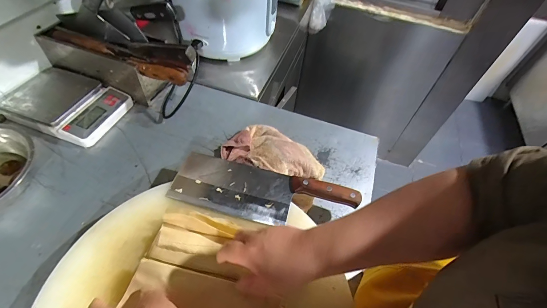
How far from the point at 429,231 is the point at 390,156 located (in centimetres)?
144.7

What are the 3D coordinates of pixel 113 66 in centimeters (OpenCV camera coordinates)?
(-34.2, -18.7, 58.0)

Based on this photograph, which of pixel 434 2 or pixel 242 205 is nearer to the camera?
pixel 242 205

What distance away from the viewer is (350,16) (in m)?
1.138

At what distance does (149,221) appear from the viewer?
431mm

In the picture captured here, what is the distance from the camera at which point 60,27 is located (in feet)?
2.008

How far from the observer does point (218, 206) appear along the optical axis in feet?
1.500

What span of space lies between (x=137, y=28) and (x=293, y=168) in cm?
43.1

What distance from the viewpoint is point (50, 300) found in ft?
1.168

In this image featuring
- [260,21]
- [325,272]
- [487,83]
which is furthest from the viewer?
[487,83]

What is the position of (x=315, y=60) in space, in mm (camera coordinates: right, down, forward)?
(235, -520, 1518)

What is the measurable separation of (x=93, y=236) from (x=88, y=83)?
0.378 meters

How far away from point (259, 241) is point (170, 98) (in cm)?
47.7

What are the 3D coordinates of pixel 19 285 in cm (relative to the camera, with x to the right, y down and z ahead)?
(-38.0, 19.6, 40.5)

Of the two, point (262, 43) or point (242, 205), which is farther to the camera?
point (262, 43)

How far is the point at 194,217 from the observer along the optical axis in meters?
0.409

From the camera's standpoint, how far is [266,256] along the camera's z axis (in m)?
0.306

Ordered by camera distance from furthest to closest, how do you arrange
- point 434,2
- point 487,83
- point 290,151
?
point 487,83 > point 434,2 > point 290,151

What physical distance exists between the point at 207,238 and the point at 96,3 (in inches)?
17.65

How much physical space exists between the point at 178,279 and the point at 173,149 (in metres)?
0.290

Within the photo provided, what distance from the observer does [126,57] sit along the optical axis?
0.580 m

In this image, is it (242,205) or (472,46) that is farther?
(472,46)

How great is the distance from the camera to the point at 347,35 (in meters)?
1.263
